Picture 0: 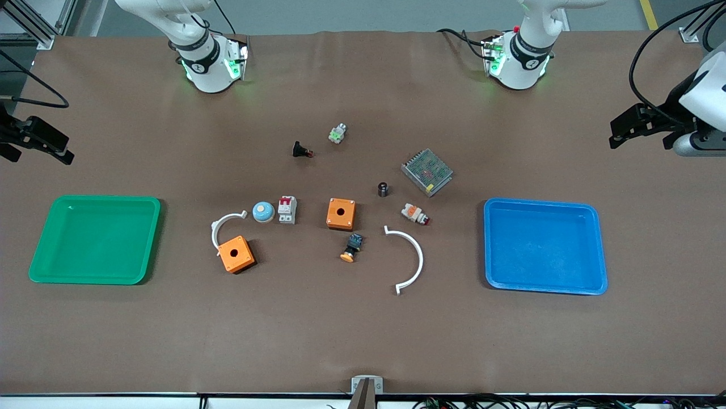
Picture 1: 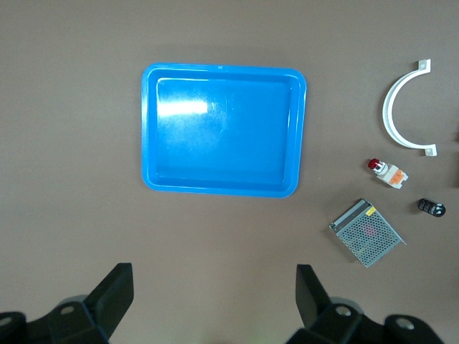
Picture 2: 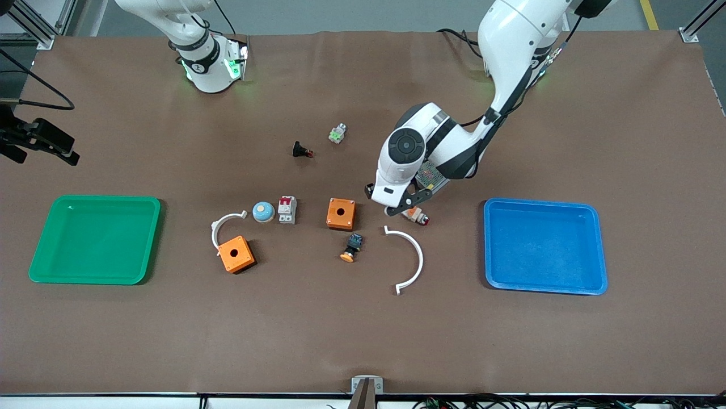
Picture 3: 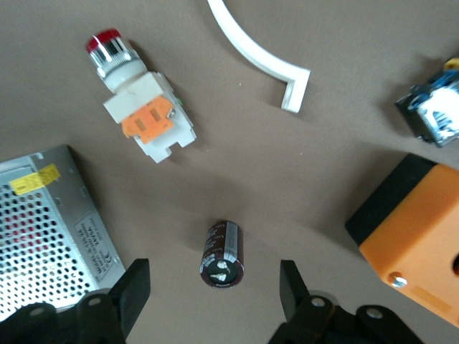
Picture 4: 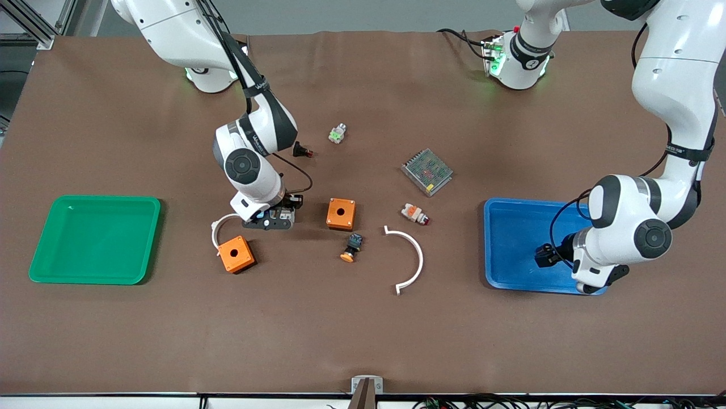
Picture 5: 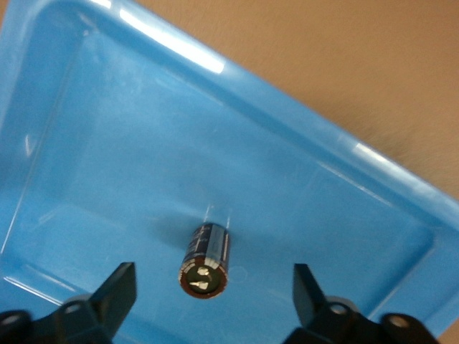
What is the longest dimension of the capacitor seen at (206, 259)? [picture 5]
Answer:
Roughly 54 millimeters.
